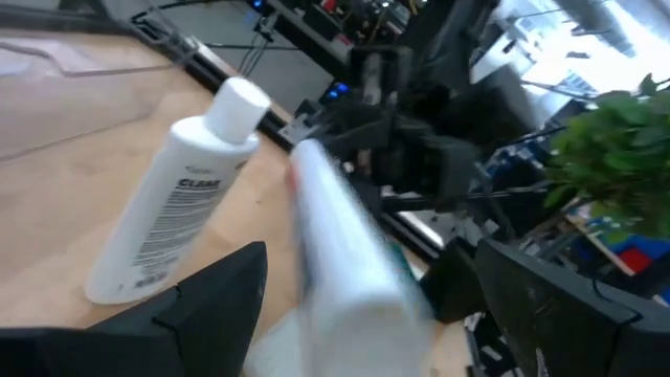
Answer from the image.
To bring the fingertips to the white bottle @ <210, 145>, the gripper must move 8.0 cm left, 1.6 cm up and 8.6 cm forward.
